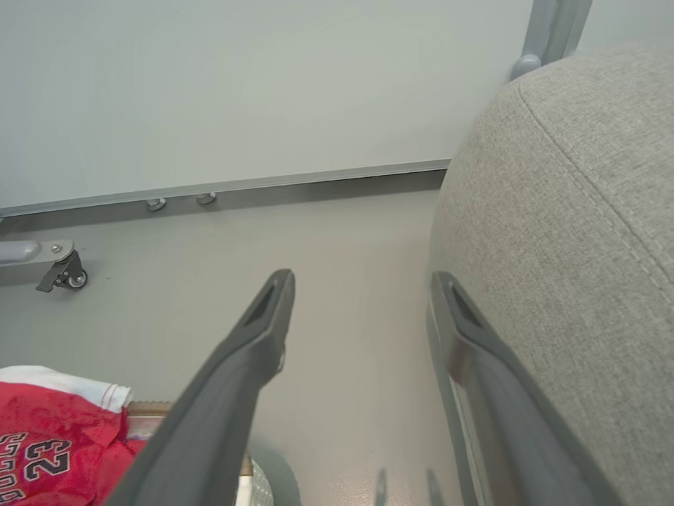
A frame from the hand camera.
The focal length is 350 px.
Order point (465, 121) and point (587, 249) by distance to the camera: which is closest?

point (587, 249)

Please report the distance between the lens and the pale wall at pixel (217, 91). [cm]

49.3 cm

Answer this for the image: the castor leg at pixel (60, 271) closer to the camera than point (582, 211)?

nope

depth from camera for point (191, 348)
[cm]

49.5 cm

In three-dimensional space, how far apart are the pale wall at pixel (217, 91) and the castor leg at pixel (60, 271), in cm?

38.4 cm

Is point (29, 86) nearer to the camera than point (438, 250), or the other way round?

point (438, 250)

Measure the straight-line distance from point (582, 211) to point (29, 86). [cm]

67.5 cm

I'd like to know the distance between point (191, 348) and point (127, 311). [cm]

14.7 cm

